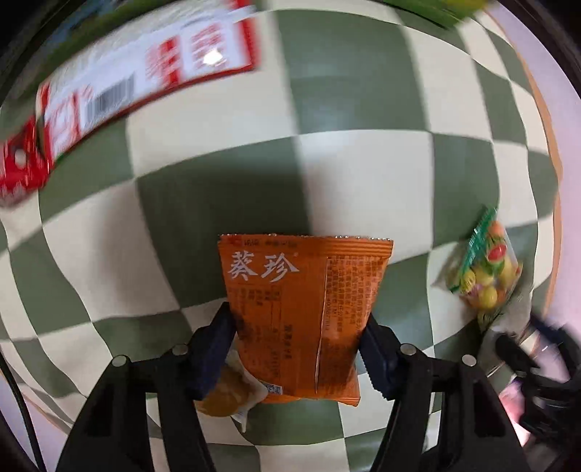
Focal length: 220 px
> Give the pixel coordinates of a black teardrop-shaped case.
can't see any black teardrop-shaped case
